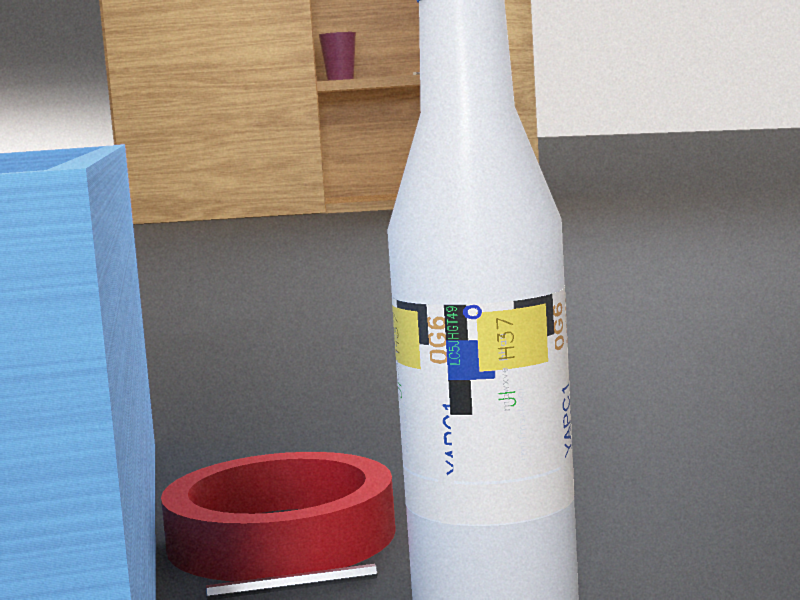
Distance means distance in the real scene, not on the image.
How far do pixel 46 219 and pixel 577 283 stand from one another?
3.114 feet

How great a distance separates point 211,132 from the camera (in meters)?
2.234

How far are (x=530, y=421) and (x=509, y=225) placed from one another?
0.215 feet

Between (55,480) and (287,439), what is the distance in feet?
1.311

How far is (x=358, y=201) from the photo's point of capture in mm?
2261

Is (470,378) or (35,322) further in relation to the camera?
(470,378)

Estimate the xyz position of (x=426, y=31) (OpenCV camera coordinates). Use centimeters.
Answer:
(0.9, -8.9, 40.3)

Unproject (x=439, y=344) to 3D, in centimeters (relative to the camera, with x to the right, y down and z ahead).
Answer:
(1.3, 1.5, 40.1)

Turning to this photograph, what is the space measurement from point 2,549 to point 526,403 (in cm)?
17.9

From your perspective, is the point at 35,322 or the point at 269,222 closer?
the point at 35,322

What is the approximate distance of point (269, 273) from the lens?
4.697ft

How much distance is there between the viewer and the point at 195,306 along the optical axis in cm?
121.1

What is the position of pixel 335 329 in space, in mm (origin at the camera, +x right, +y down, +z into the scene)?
(-54, 25, 1029)

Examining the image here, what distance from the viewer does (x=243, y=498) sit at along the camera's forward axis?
55.7 centimetres

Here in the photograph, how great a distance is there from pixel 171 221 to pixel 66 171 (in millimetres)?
2020

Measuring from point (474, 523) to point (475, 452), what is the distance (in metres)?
0.025

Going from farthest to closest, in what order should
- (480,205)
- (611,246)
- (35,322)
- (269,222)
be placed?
(269,222), (611,246), (480,205), (35,322)

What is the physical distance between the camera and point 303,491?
561 mm

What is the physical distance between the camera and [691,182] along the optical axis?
2.418 m

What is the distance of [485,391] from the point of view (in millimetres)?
399

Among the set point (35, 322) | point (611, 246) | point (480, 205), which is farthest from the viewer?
point (611, 246)

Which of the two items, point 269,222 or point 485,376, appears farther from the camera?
point 269,222

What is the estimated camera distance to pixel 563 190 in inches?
95.75
